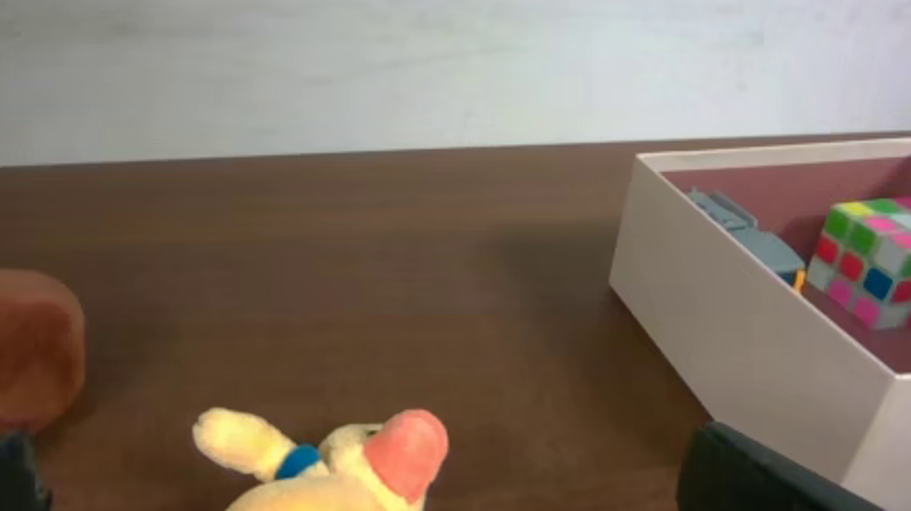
The fingertips would draw level with the cube after a forward move of 249 millimeters.
To center on the cube, the arm must translate right.
